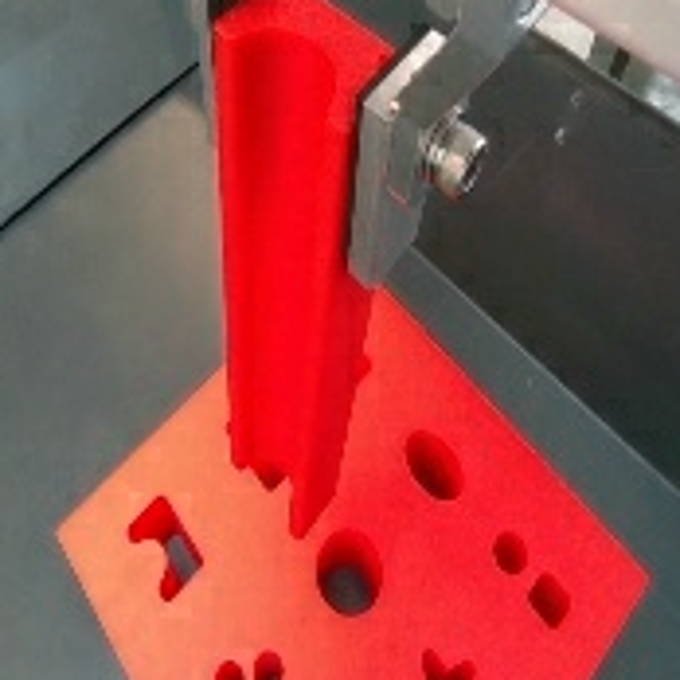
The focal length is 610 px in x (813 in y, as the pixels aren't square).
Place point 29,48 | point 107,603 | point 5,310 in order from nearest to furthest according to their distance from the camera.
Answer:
point 107,603
point 5,310
point 29,48

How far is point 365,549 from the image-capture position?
0.345 metres

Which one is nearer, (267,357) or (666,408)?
(267,357)

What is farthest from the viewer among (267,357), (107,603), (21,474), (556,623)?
(21,474)

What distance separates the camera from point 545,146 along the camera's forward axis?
366mm

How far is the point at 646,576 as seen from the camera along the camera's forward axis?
336 millimetres

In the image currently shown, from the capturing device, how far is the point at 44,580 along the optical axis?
1.189 feet

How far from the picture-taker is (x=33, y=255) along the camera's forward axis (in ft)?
1.510

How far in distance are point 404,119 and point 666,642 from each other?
353 millimetres

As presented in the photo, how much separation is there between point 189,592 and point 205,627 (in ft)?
0.053

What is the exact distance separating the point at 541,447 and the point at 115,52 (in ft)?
1.390

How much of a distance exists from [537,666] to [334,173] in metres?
0.261

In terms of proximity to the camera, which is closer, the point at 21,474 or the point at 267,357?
the point at 267,357

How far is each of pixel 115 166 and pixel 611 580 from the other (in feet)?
1.393

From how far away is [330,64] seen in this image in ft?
0.399

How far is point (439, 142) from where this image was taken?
0.361 ft

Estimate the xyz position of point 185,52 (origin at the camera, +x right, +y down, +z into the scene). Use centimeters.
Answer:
(-14.6, -20.4, 55.5)

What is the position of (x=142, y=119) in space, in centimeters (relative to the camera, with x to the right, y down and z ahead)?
(-17.7, -14.9, 52.6)

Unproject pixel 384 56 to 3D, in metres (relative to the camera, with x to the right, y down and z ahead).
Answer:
(0.009, -0.043, 0.122)

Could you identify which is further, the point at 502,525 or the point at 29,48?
the point at 29,48

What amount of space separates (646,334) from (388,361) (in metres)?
0.150

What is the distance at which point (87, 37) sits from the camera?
1.654ft

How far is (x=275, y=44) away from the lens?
0.125 meters
